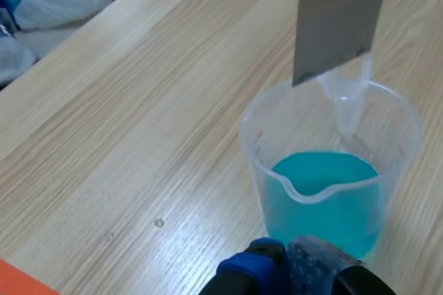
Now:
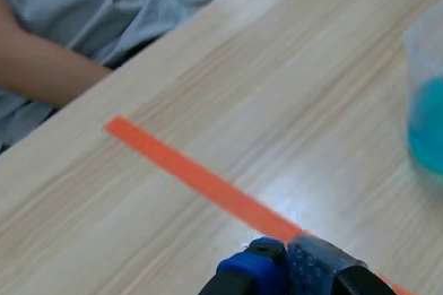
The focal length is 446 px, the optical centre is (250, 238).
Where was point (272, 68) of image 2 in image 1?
[115, 141]
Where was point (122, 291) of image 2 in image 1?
out of view
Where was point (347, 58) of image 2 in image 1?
[197, 125]
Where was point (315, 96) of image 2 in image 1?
[165, 175]
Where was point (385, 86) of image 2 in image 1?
[240, 158]
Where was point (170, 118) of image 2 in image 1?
out of view
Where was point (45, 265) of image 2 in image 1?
out of view
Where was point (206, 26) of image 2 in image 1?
[37, 90]
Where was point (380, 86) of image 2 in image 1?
[234, 158]
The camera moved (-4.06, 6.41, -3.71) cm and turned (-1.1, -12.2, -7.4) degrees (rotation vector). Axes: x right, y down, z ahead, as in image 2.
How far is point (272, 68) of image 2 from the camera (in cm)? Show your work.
Match in image 1: (115, 141)
Lens distortion: small
Corrected for the turn = (115, 141) rotated by (1.1, 12.2, 7.4) degrees = (227, 126)
Disparity in y = 126 - 68 = 58 px
Pixels from centre = 126 - 238 = -112 px
Depth = (focal length * move down - pixels from centre * move ahead) / disparity = (446 * 6.41 - (-112) * (-3.71)) / 58 = (2858.86 - 415.52) / 58 = 2443.34 / 58 = 42.1 cm
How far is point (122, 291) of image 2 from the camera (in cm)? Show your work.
Match in image 1: out of view, so can't triangulate
Depth by eye ≈ 30.3 cm
